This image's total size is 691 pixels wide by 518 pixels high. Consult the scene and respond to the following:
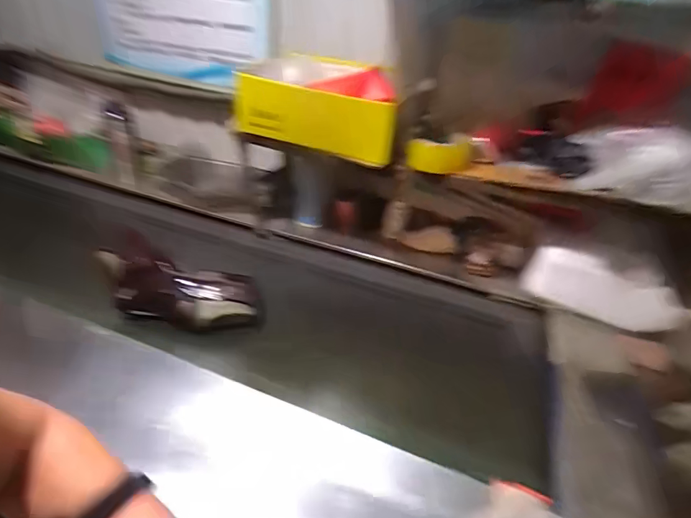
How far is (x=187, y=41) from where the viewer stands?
1124 mm

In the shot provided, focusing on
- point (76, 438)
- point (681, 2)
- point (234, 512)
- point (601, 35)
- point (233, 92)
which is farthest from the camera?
point (233, 92)

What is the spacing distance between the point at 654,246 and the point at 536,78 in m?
0.455

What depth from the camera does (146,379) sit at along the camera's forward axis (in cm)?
66.4

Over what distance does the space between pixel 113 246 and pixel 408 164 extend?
2.144 ft

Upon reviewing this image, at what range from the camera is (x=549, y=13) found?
2.427ft

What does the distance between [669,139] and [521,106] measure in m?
0.299

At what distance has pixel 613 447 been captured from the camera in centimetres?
65.1

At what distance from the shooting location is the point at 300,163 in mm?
1279

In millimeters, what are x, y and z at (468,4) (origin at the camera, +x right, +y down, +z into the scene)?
(196, -405, 694)

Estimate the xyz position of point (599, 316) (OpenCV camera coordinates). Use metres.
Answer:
(0.538, 0.122, 0.929)

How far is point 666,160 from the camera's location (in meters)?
0.746

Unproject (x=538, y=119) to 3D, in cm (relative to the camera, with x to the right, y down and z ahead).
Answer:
(43.0, -31.1, 97.6)

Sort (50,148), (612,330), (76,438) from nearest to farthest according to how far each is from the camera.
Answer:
(76,438)
(612,330)
(50,148)

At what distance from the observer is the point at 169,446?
0.588m

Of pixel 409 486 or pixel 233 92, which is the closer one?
pixel 409 486

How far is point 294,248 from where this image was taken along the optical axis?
3.600 ft

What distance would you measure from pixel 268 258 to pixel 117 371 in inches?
18.41

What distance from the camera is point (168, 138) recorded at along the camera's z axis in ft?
4.329

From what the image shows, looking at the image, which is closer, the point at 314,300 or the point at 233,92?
the point at 314,300

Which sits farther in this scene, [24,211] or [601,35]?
[24,211]

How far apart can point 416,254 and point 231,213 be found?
499 mm

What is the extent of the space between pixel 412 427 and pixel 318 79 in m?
0.783
